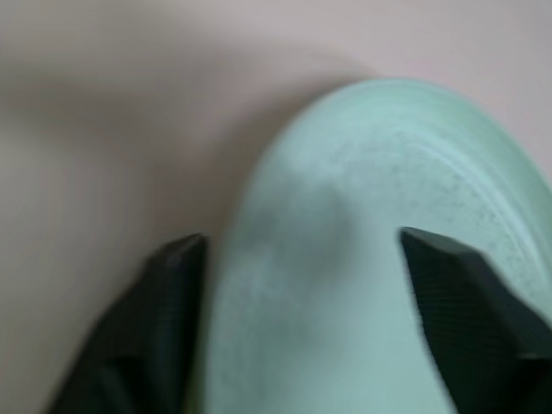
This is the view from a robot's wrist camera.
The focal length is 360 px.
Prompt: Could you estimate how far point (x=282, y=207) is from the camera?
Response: 111 millimeters.

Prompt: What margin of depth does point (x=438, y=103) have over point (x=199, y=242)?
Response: 62 millimeters.

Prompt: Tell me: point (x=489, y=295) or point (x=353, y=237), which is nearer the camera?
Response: Point (x=489, y=295).

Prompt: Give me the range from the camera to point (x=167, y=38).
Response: 116 millimeters.

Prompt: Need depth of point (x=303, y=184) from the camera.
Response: 116 millimeters.

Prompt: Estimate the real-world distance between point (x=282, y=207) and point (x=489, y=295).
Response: 59 millimeters.

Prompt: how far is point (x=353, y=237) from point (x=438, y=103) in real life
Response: 75 millimeters.

